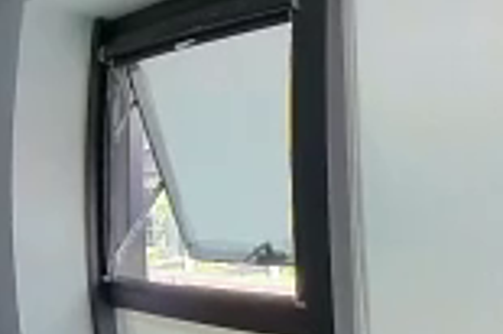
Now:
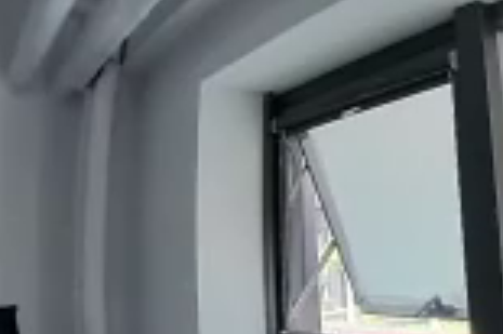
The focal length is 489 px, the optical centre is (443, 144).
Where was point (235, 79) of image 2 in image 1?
[63, 0]
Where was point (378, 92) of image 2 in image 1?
[213, 26]
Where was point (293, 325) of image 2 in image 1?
[117, 271]
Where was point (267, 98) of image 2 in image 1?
[97, 24]
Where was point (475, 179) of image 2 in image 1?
[306, 123]
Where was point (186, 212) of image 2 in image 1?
[2, 145]
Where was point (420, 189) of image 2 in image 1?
[252, 131]
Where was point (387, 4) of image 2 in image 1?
out of view
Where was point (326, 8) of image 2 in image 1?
out of view
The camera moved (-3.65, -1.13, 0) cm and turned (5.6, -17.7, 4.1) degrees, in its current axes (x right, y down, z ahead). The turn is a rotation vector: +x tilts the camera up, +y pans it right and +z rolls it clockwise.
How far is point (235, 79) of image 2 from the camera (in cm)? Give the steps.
Match in image 1: (63, 0)
Lens distortion: too large to triangulate
Depth by eye: about 149.7 cm
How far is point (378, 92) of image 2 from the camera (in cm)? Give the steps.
Match in image 1: (213, 26)
Lens distortion: too large to triangulate
Depth by eye: about 135.8 cm
